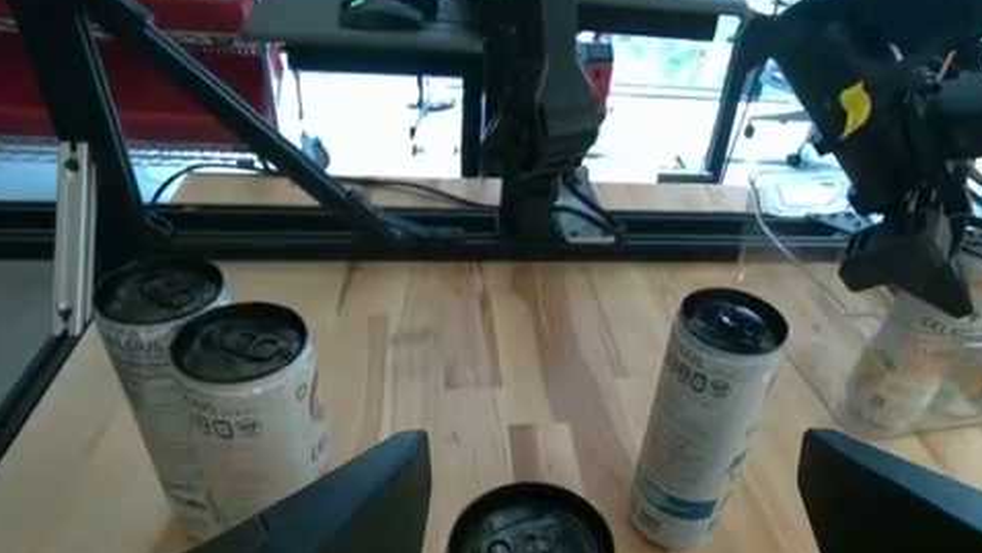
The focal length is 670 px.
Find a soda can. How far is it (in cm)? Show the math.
Pixel: (241, 350)
Endpoints: (192, 426), (316, 391)
Apparent size = sqrt((316 - 192)^2 + (426 - 391)^2) = 129 px
Physical size ≈ 5.3 cm
Depth = focal length * physical size / apparent size = 670 * 5.3 / 129 = 27.5 cm
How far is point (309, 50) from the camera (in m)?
1.17
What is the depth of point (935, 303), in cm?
40.7
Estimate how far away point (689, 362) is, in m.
0.33
